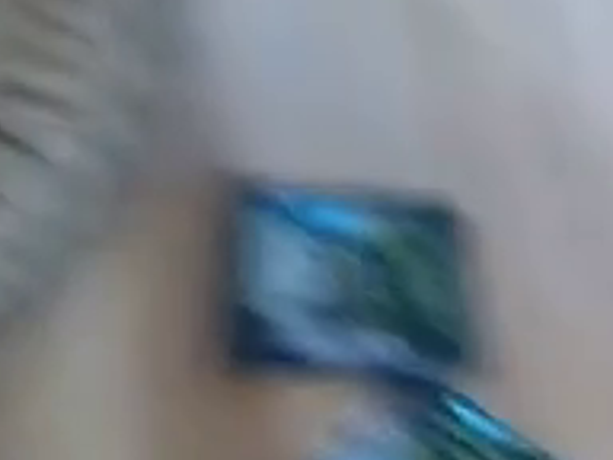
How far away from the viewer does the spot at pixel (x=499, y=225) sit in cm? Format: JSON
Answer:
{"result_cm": 34.7}
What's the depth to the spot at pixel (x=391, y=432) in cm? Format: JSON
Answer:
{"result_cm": 29.5}
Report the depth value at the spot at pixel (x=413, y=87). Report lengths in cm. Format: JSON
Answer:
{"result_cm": 37.6}
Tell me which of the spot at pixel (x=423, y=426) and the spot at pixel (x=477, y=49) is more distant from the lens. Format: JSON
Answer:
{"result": "spot at pixel (x=477, y=49)"}
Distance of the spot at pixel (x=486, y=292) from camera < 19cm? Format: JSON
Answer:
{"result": false}
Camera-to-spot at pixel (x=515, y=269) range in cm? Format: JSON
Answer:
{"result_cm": 33.7}
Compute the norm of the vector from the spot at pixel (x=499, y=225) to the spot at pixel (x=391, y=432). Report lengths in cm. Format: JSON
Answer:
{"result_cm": 8.9}
